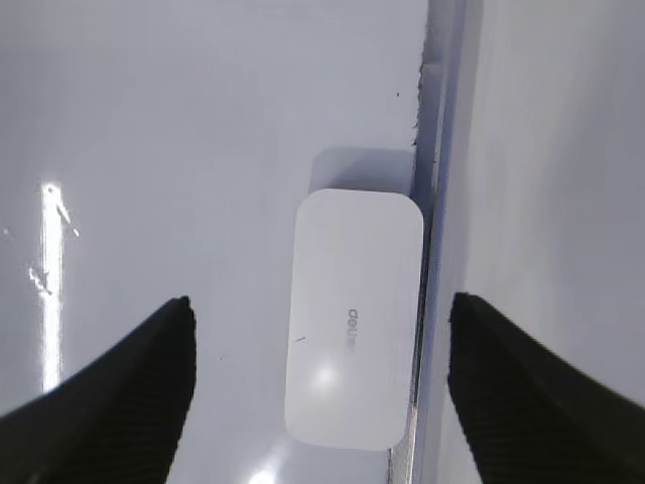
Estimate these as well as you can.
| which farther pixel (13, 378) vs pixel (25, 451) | pixel (13, 378) |
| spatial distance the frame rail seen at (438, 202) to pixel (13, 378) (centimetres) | 25.9 |
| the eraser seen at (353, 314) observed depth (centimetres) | 23.5 |
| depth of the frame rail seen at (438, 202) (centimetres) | 25.4 |
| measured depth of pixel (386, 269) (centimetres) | 23.1 |
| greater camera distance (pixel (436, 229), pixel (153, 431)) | pixel (436, 229) |
